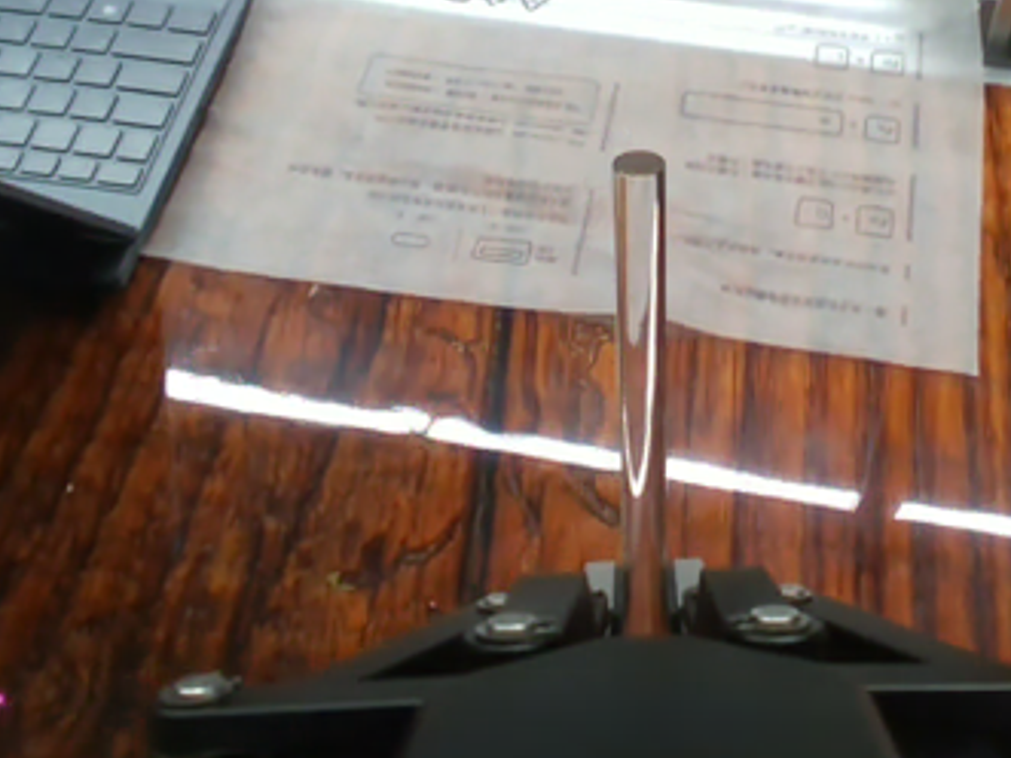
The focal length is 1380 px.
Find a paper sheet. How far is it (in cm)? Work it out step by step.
Position in the image: (481, 50)
Edges: (231, 71), (979, 165)
Size in the image = √((979 − 231)² + (165 − 71)²) = 754 px
True size ≈ 34.2 cm
Distance from the camera = focal length × true size ÷ size in the image = 1380 × 34.2 ÷ 754 = 62.6 cm
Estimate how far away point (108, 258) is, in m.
0.557
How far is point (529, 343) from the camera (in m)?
0.550
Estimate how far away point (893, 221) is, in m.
0.590
